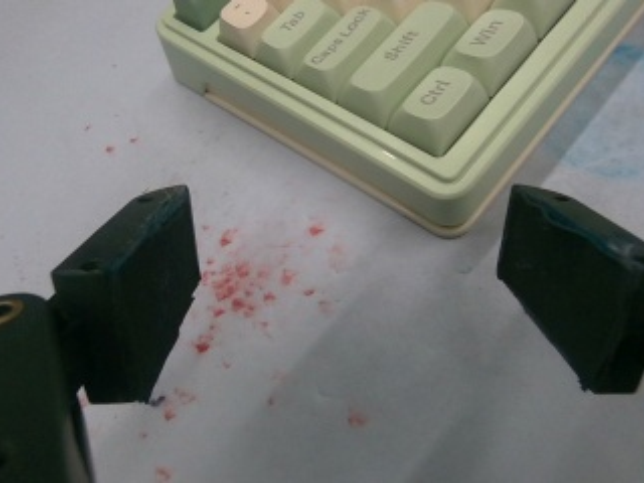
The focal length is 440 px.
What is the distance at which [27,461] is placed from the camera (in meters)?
0.05

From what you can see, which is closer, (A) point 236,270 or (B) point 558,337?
(B) point 558,337

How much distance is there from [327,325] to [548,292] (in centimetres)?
6.0

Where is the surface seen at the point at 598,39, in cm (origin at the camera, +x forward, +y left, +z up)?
(12.2, -7.8, 5.7)

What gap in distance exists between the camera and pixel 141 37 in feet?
0.74

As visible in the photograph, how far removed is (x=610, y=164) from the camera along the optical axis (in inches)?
4.76

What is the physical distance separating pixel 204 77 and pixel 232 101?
15 millimetres

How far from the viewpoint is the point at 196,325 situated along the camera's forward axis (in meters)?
0.14

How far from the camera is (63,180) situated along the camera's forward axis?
191 millimetres

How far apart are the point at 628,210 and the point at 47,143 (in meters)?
0.23

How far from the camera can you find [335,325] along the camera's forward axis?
0.12m

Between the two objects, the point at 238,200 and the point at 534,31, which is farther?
the point at 238,200

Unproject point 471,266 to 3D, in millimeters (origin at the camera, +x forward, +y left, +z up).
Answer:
(120, -41, -7)

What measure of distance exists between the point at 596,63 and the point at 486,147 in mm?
53

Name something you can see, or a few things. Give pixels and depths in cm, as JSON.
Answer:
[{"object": "keyboard", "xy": [403, 91], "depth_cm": 12.0}]

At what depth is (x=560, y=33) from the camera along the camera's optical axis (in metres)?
0.12

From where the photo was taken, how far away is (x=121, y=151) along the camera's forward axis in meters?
0.19

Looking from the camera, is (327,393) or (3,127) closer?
(327,393)
